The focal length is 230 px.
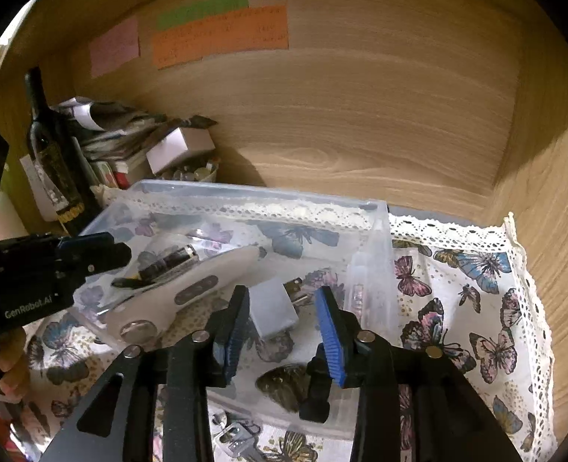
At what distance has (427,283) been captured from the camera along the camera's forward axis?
19.2 centimetres

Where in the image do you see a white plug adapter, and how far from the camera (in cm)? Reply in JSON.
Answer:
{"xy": [272, 310], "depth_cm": 14.6}

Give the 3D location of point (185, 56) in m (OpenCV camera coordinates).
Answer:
(-0.138, -0.248, 0.233)

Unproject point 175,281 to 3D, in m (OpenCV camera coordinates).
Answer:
(-0.085, 0.039, 0.163)

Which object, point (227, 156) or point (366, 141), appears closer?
point (366, 141)

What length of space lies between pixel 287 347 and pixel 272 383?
3.2cm

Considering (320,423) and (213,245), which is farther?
(213,245)

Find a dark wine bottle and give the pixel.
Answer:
(52,154)

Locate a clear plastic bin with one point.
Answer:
(376,251)

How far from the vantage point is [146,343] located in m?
0.140

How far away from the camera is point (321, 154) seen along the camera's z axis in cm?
29.8

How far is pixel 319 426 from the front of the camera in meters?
0.110

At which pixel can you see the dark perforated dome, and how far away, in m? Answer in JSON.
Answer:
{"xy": [283, 385], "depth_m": 0.131}

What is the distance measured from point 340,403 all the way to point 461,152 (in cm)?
32.4

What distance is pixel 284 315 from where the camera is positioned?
0.478 ft

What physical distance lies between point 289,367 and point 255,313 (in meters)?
0.049

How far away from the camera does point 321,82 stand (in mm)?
235

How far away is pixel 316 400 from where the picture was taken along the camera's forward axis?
0.117m

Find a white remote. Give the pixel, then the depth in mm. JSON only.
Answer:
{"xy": [183, 292], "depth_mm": 165}

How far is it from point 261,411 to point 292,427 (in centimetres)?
2.4

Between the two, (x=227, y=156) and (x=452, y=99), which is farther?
(x=227, y=156)

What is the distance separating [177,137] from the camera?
9.80 inches
